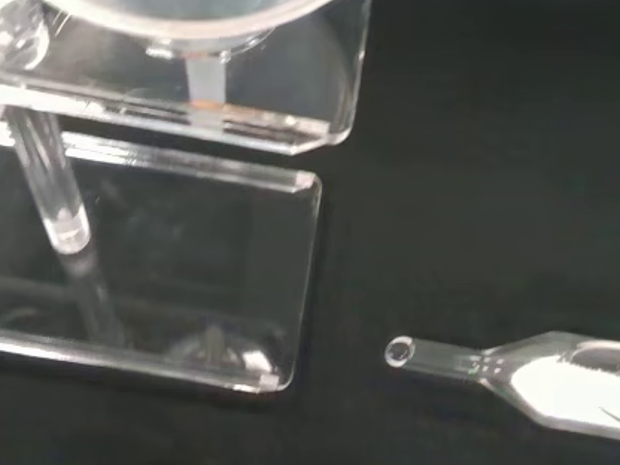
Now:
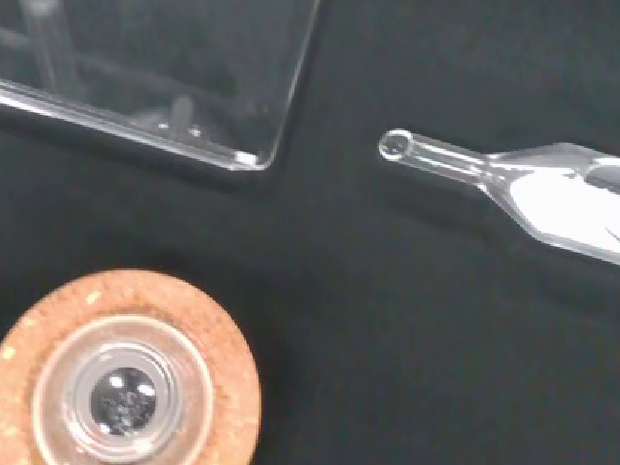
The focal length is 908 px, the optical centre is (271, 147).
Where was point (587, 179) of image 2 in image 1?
[578, 362]
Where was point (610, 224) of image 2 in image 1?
[605, 402]
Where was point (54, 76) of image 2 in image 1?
[97, 327]
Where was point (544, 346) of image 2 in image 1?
out of view
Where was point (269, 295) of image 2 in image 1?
out of view
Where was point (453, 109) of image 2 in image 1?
[448, 311]
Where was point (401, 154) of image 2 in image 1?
[406, 359]
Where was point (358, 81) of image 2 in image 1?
[359, 296]
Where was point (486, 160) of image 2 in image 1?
[482, 356]
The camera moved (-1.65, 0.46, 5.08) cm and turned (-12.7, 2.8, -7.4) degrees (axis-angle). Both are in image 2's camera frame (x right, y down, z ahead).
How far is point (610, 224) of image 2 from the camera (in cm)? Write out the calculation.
In image 1: (605, 402)
Lens distortion: small
With the camera's turn undone = (605, 402) rotated by (12.7, -2.8, 7.4) degrees = (522, 228)
Shift in x = 522 - 610 = -88 px
Pixels from centre = 522 - 271 = 251 px
Depth = (focal length * move right - pixels from centre * move ahead) / shift = (908 * (-1.65) - 251 * 5.08) / (-88) = (-1498.2 - 1275.08) / (-88) = -2773.28 / (-88) = 31.5 cm
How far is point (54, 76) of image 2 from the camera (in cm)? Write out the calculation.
In image 1: (97, 327)
Lens distortion: small
With the camera's turn undone = (97, 327) rotated by (12.7, -2.8, 7.4) degrees = (45, 98)
Shift in y = 98 - 76 = 22 px
Pixels from centre = 98 - 147 = -49 px
Depth = (focal length * move down - pixels from centre * move ahead) / shift = (908 * 0.46 - (-49) * 5.08) / 22 = (417.68 - (-248.92)) / 22 = 666.6 / 22 = 30.3 cm
